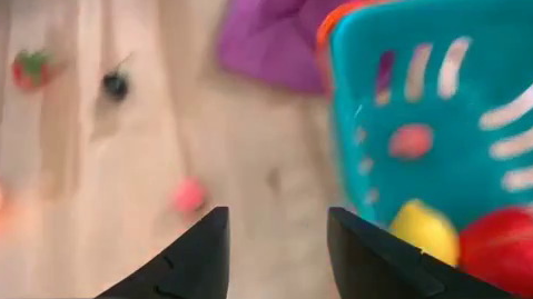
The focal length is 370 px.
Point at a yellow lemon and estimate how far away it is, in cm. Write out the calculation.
Location: (422, 229)
Endpoints: (398, 212), (458, 245)
Span in the image = √((458 − 398)² + (245 − 212)²) = 68 px
Real span ≈ 4.2 cm
Depth = focal length × real span / span in the image = 370 × 4.2 / 68 = 22.9 cm
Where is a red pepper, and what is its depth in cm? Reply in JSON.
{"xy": [511, 253], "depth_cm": 21.1}
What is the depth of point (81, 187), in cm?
33.1
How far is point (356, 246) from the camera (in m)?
0.083
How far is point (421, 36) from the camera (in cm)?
26.3
